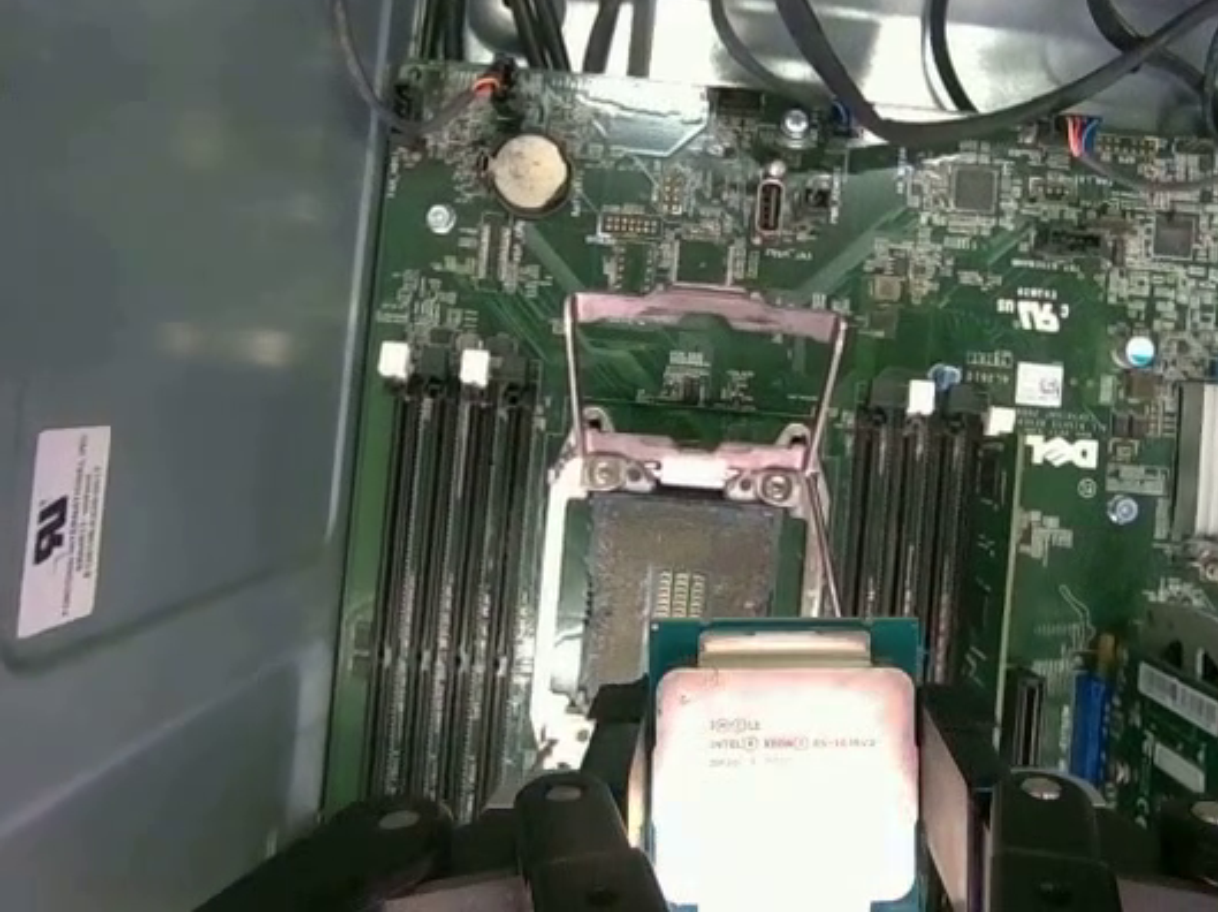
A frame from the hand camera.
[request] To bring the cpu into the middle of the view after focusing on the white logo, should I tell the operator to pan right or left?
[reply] left
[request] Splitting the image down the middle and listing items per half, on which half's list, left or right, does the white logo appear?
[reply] right
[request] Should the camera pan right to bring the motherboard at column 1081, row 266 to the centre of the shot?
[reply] yes
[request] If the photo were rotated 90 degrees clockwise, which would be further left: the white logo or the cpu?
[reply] the cpu
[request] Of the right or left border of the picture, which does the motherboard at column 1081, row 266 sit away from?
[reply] left
